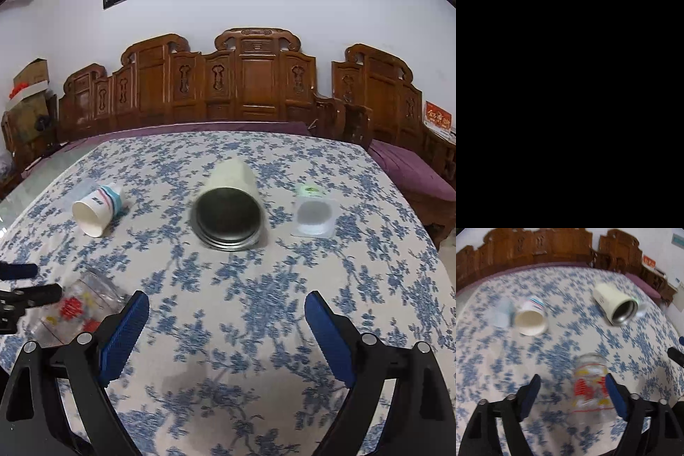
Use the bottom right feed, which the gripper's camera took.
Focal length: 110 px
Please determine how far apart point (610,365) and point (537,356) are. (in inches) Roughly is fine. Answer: I get 6 inches.
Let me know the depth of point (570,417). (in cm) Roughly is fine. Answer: Depth: 15 centimetres.
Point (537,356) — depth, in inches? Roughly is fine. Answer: Somewhere near 8 inches.
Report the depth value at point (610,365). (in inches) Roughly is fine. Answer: About 8 inches from the camera.
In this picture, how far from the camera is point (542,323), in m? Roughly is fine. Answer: Estimated at 0.22 metres.
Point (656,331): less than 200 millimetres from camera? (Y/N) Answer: N
